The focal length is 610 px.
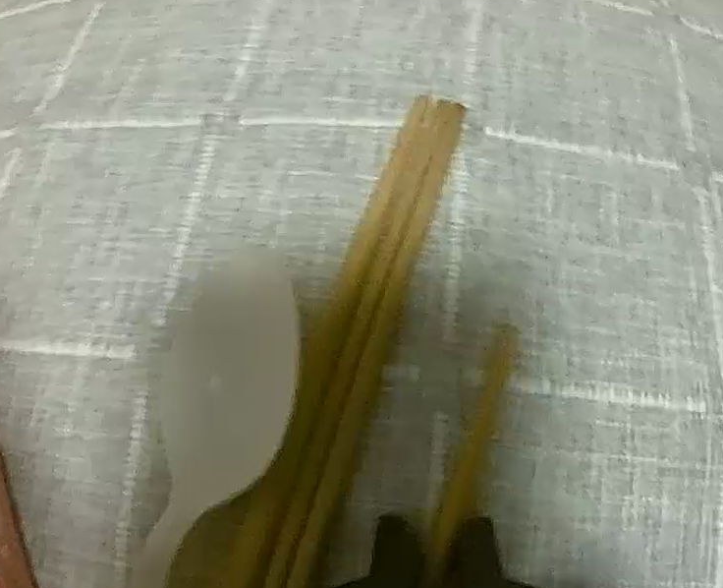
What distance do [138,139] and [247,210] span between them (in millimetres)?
48

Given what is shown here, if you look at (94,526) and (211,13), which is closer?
(94,526)

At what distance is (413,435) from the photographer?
13.1 cm

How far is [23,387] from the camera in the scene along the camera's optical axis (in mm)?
142

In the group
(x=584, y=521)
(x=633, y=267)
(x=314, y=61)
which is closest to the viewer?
(x=584, y=521)

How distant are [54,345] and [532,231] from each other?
12.8cm

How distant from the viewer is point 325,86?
17.5 centimetres

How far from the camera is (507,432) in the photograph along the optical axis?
5.10 inches

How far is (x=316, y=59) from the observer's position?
180 millimetres

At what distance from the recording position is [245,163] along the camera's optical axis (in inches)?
6.48

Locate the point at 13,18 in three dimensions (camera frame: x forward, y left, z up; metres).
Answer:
(0.209, 0.151, 0.123)

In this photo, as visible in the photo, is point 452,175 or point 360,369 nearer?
point 360,369

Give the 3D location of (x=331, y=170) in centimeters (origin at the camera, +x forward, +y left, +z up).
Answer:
(16.2, 0.8, 3.3)

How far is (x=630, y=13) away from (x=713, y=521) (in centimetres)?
17.2

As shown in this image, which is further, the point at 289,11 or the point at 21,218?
the point at 289,11

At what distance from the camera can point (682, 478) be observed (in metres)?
0.122

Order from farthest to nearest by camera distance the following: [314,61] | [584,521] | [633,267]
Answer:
[314,61] → [633,267] → [584,521]

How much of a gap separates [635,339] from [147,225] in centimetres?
13.0

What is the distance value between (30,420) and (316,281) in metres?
0.083

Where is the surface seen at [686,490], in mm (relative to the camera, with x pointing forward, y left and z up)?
(121, -75, -44)

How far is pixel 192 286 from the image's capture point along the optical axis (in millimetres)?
150

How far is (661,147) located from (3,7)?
10.61 inches

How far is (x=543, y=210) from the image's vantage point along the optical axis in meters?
0.153
